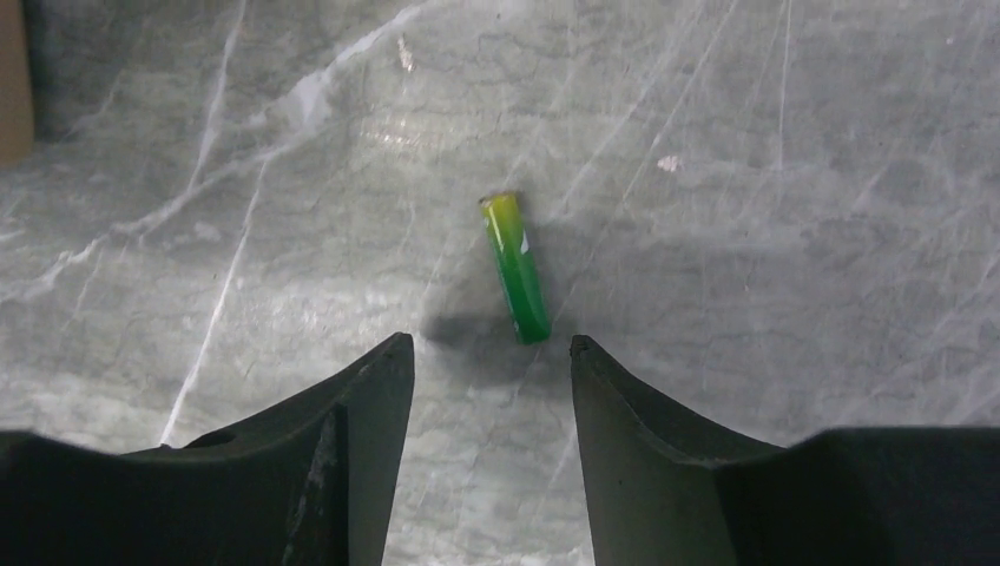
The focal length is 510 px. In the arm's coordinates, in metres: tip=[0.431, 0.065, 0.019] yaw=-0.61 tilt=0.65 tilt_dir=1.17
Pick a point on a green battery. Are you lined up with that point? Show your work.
Green battery: at (501, 212)
Spot straight below the gripper: (494, 335)
Gap right in the picture ≈ 0.005 m
Gap up in the picture ≈ 0.039 m
Picture right, in the arm's axes = (cos(yaw), sin(yaw)) = (cos(-0.61), sin(-0.61)) = (0.820, -0.573)
Picture up, in the arm's axes = (-sin(yaw), cos(yaw)) = (0.573, 0.820)
Move = gap right * picture right + gap up * picture up = 0.005 * (0.820, -0.573) + 0.039 * (0.573, 0.820) = (0.026, 0.029) m
Target = tip + move = (0.431, 0.065) + (0.026, 0.029) = (0.457, 0.094) m
Length of the move = sqrt(0.026^2 + 0.029^2) = 0.039 m
Lined up (within 0.02 m)? 0.039 >= 0.02, so no
